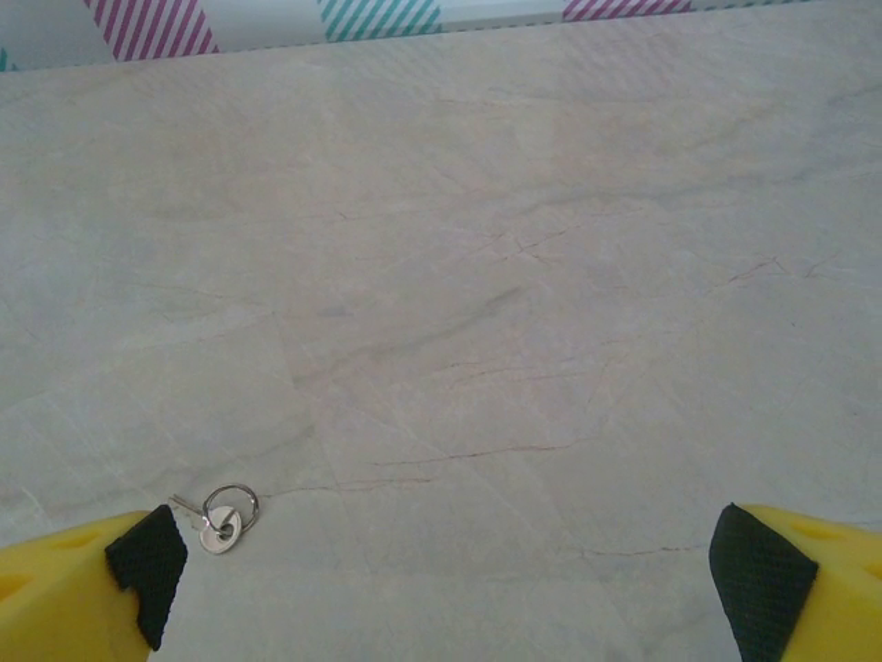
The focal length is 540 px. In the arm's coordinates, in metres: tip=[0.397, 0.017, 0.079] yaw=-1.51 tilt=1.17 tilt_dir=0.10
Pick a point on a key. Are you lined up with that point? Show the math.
Key: at (219, 530)
Where the gripper would land if lowered straight down: (465, 629)
Gap right in the picture ≈ -0.075 m
Gap up in the picture ≈ 0.029 m
Picture right, in the arm's axes = (cos(yaw), sin(yaw)) = (cos(-1.51), sin(-1.51)) = (0.061, -0.998)
Picture up, in the arm's axes = (-sin(yaw), cos(yaw)) = (0.998, 0.061)
Move = gap right * picture right + gap up * picture up = -0.075 * (0.061, -0.998) + 0.029 * (0.998, 0.061) = (0.024, 0.077) m
Goal = tip + move = (0.397, 0.017) + (0.024, 0.077) = (0.421, 0.094) m
Length of the move = sqrt(0.024^2 + 0.077^2) = 0.081 m
Lined up (within 0.02 m)? 0.081 >= 0.02, so no
